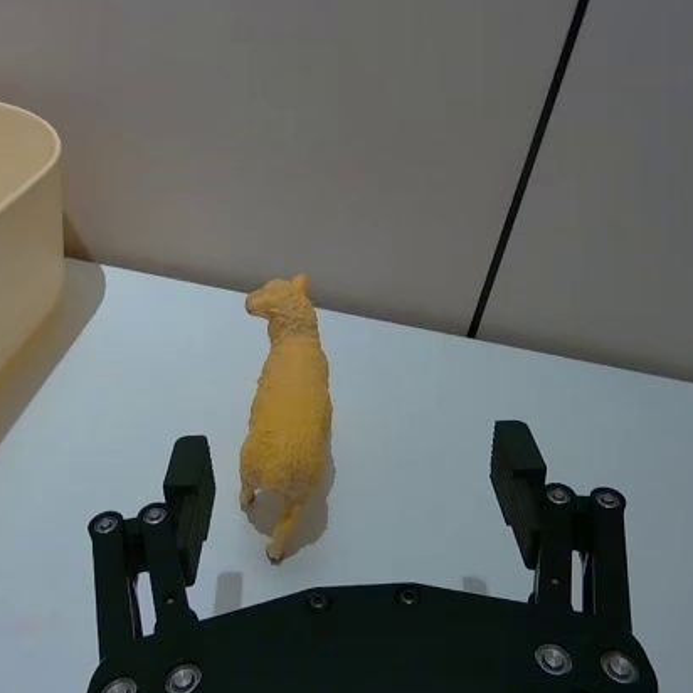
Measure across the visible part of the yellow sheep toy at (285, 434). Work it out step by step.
Actual size ~ 10.3 cm
Opposite edges: (281, 559), (291, 280)
Size in pixels = sqrt((291 - 281)**2 + (559 - 280)**2) = 279 px
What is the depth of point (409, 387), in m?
0.32
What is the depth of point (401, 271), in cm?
35.2
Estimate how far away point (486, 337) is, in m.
0.37
